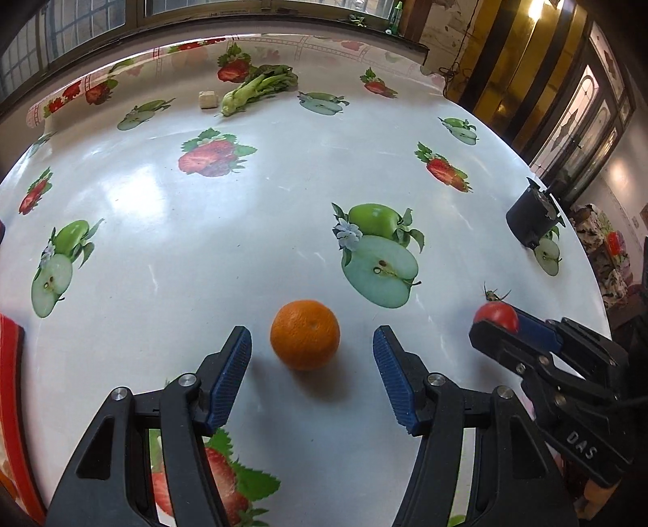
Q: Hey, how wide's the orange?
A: I'd estimate 0.034 m.
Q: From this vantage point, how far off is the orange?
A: 0.110 m from the camera.
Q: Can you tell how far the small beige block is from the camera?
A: I'd say 0.250 m.
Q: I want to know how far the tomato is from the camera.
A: The depth is 0.110 m.
